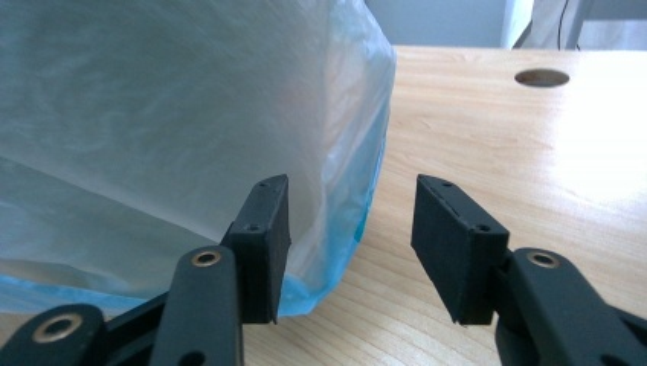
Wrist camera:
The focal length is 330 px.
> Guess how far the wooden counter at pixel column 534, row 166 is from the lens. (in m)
That's 0.247 meters.
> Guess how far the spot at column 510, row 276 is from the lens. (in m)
That's 0.068 meters.
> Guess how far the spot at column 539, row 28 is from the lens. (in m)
That's 2.060 meters.
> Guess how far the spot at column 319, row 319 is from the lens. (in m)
That's 0.183 meters.
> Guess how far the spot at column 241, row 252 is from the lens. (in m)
That's 0.073 meters.
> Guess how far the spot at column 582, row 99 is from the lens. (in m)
That's 0.305 meters.
